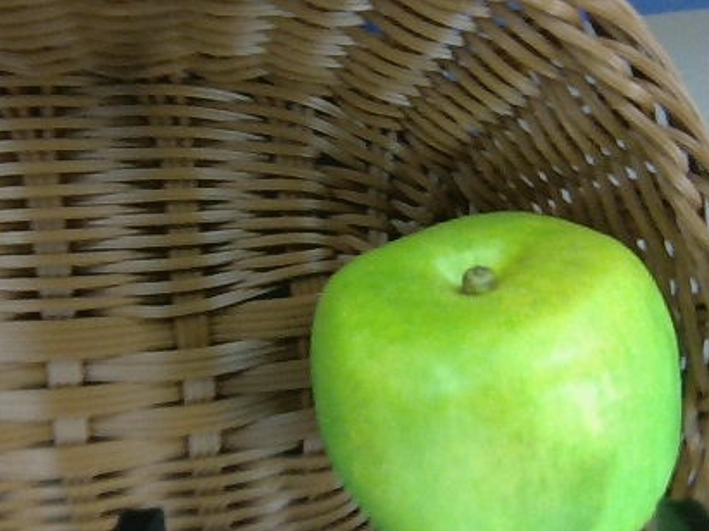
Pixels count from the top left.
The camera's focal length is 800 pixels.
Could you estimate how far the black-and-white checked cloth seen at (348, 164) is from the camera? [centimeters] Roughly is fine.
No black-and-white checked cloth in view, so I can't say.
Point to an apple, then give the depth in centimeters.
(501, 395), 15 cm
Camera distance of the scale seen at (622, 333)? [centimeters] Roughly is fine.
There isn't a scale in this view.
